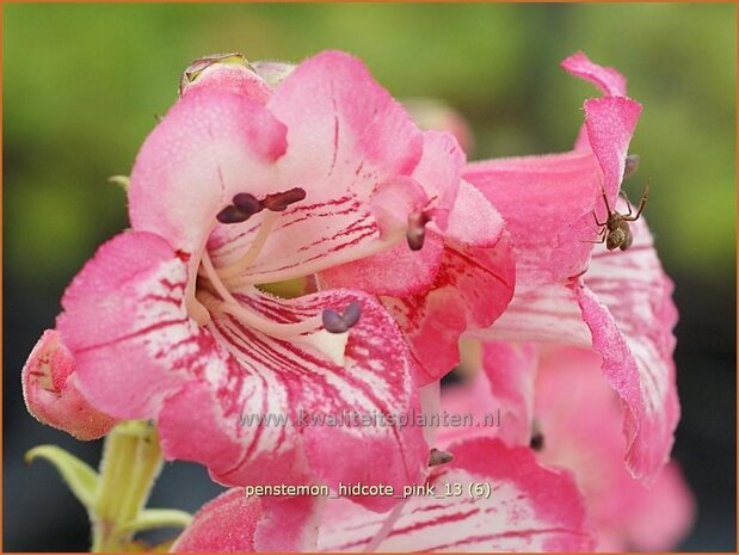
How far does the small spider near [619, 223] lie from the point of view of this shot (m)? 0.135m.
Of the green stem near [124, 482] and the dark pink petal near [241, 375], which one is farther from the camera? The green stem.
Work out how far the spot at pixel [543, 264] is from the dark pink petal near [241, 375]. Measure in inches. 1.1in.
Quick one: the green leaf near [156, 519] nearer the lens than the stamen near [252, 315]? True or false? False.
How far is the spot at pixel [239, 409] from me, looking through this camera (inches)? 4.8in.
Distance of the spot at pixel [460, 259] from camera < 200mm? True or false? True.
